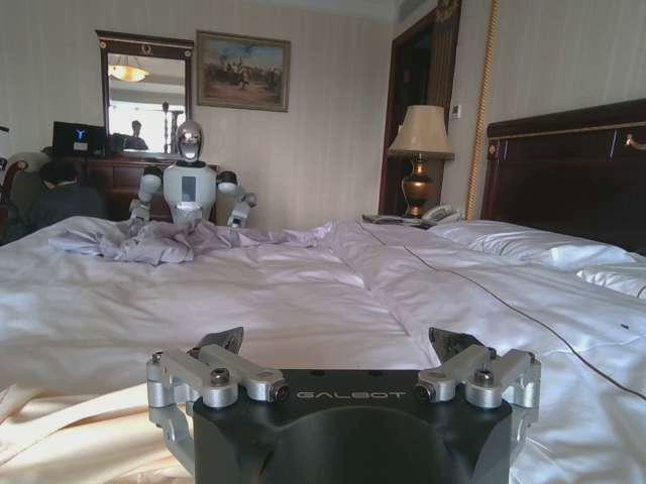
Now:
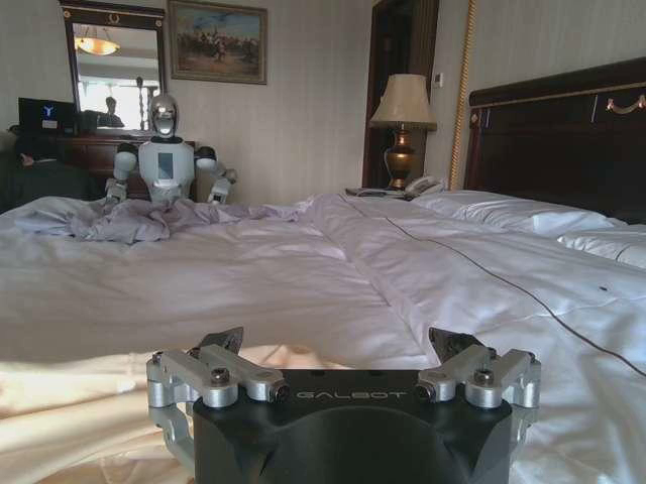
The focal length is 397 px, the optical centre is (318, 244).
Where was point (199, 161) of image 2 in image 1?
[221, 185]
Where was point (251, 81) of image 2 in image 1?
[273, 108]
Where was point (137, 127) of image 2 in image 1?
[161, 150]
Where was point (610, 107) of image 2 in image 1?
[629, 142]
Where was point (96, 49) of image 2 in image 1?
[126, 76]
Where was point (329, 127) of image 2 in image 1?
[347, 154]
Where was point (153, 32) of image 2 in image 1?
[182, 62]
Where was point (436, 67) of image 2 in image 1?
[454, 98]
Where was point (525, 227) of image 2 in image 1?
[543, 260]
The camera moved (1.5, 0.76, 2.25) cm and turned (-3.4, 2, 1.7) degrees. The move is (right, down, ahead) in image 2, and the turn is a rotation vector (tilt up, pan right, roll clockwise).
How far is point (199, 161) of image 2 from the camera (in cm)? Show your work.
In image 1: (221, 185)
Lens distortion: small
With the camera's turn undone = (221, 185) rotated by (3.4, -2, -1.7) degrees = (203, 163)
Shift in x = 203 - 199 = 4 px, too small to triangulate
Estimated depth ≈ 218.6 cm
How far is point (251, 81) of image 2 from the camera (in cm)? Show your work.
In image 1: (273, 108)
Lens distortion: small
With the camera's turn undone = (273, 108) rotated by (3.4, -2, -1.7) degrees = (253, 82)
Shift in x = 253 - 251 = 2 px, too small to triangulate
Estimated depth ≈ 346.9 cm
